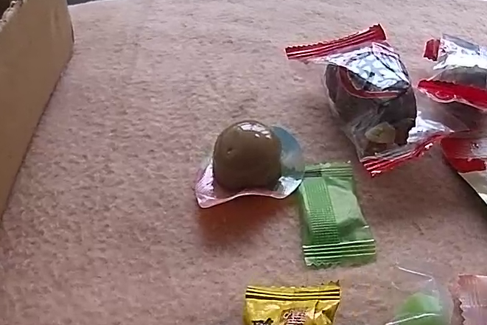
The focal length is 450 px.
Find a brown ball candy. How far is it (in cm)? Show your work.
Position in the image: (245, 159)
Opposite edges: (213, 155), (280, 155)
Apparent span = 280 − 213 = 67 px
True span ≈ 2.4 cm
Distance from the camera = focal length × true span / apparent span = 450 × 2.4 / 67 = 16.1 cm
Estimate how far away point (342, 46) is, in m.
0.197
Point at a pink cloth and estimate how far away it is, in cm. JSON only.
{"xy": [106, 285], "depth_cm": 13.5}
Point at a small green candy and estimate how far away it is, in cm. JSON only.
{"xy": [421, 318], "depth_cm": 11.8}
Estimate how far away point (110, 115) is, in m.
0.187
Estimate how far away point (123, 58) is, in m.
0.215
